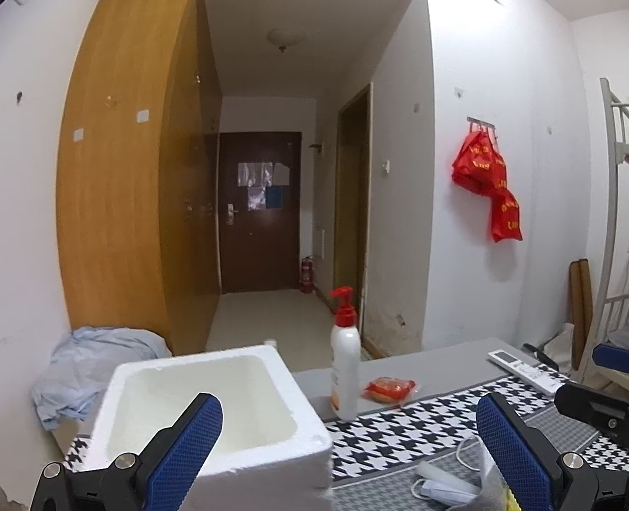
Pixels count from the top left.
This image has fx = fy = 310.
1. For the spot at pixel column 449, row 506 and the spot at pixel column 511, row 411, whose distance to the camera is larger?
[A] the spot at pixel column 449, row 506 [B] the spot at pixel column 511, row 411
A
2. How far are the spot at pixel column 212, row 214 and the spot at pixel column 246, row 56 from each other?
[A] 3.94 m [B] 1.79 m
B
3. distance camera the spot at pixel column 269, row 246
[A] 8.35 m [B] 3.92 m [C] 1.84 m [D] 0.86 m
B
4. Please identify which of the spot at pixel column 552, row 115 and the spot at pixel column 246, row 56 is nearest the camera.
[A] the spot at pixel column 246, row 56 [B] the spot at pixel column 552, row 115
B
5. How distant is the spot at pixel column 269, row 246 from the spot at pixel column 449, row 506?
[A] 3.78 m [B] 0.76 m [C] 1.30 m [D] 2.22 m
A
